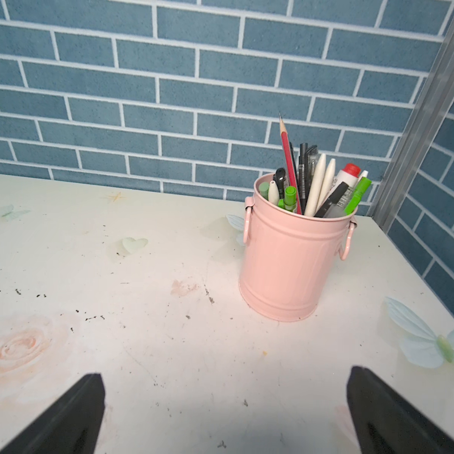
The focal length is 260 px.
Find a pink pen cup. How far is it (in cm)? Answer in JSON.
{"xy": [293, 243], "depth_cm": 22.5}
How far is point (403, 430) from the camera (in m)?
0.07
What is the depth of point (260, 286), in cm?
26.2
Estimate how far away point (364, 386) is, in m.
0.08
